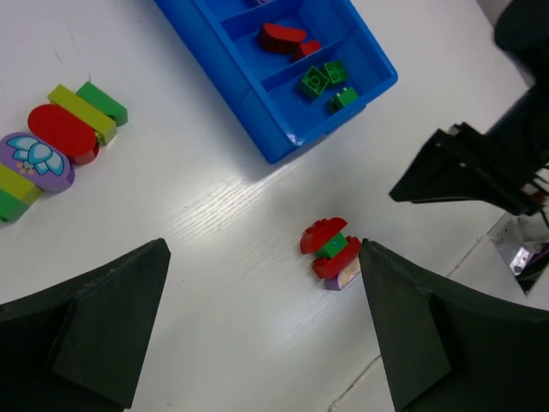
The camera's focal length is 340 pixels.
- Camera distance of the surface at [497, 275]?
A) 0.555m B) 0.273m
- A) 0.555m
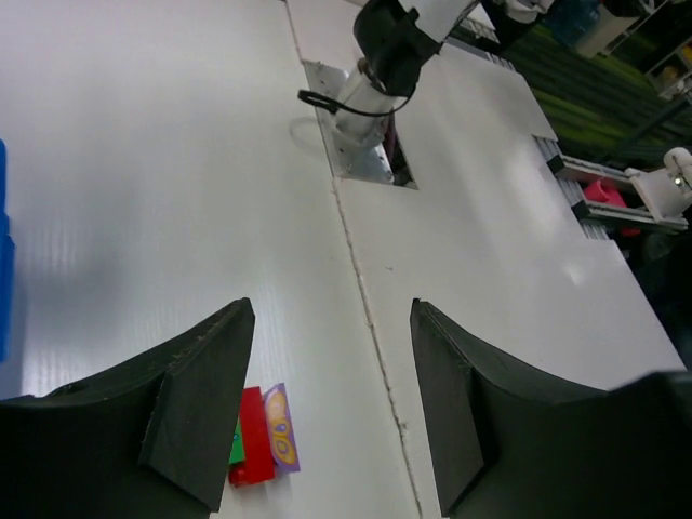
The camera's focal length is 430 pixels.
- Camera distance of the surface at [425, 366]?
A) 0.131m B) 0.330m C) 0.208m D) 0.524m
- A) 0.131m
